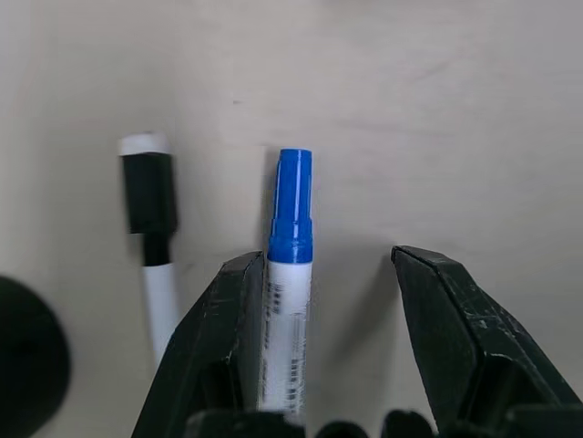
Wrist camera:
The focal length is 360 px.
the spot at pixel (313, 170) depth (from camera) - 0.109 metres
the spot at pixel (319, 253) camera distance - 0.111 metres
the spot at pixel (194, 274) observed depth - 0.117 metres
est. distance the spot at pixel (146, 122) to the spot at pixel (483, 244) - 0.109 metres
range the spot at pixel (505, 375) to the spot at pixel (313, 170) - 0.070 metres
the spot at pixel (364, 330) / the spot at pixel (319, 253) distance - 0.028 metres
